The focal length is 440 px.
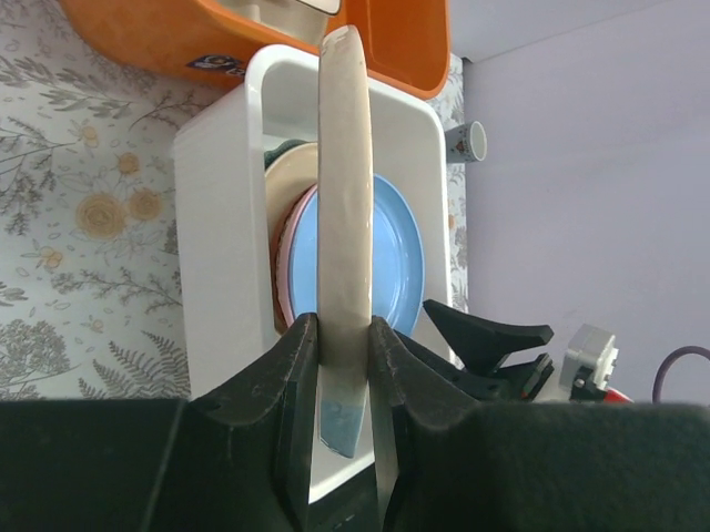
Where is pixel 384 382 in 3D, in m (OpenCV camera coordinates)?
(0.008, 0.022, 0.086)

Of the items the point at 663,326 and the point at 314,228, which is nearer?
the point at 314,228

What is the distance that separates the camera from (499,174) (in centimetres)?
91.8

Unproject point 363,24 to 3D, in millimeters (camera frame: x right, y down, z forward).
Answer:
(22, -315, 555)

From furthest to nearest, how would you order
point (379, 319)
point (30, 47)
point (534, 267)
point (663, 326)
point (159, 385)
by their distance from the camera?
point (534, 267), point (663, 326), point (159, 385), point (30, 47), point (379, 319)

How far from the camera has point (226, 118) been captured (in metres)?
0.32

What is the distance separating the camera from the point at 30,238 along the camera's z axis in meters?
0.33

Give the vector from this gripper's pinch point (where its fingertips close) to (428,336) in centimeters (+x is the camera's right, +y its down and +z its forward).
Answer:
(9.9, 6.1, 36.8)

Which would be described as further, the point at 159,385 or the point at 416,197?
the point at 416,197

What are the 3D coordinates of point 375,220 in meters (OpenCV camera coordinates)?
(0.031, -0.054, 0.469)

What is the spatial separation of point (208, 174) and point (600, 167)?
0.75m

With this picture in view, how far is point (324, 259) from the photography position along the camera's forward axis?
0.14 metres

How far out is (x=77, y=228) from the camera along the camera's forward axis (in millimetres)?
360

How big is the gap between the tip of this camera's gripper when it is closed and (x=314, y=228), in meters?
0.25

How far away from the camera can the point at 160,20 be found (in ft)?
0.98

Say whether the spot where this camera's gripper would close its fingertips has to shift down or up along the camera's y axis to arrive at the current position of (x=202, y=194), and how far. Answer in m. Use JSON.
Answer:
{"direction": "up", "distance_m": 0.080}

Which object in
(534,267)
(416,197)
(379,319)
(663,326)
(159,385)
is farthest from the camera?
(534,267)

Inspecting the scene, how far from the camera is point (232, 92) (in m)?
0.32

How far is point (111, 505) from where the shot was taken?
0.03m

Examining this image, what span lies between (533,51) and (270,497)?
3.327 feet

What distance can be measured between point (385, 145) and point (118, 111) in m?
0.28

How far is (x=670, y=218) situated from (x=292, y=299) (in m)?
0.72

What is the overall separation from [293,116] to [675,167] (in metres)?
0.69

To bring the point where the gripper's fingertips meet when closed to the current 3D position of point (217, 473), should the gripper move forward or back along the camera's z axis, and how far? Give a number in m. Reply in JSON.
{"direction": "back", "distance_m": 0.108}

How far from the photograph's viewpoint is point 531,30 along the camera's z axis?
81.7 centimetres

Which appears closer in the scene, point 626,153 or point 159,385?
point 159,385

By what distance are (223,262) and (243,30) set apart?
163 mm
